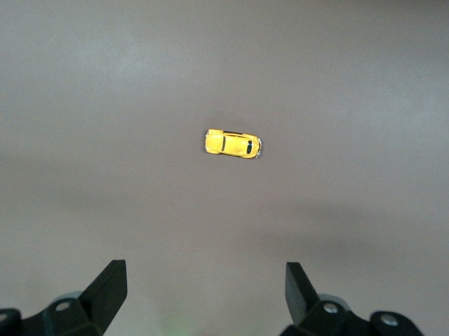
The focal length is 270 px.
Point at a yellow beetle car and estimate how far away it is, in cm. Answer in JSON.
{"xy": [240, 145], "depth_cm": 51.4}
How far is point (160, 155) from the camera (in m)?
0.564
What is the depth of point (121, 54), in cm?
53.0
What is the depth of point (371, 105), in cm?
52.8
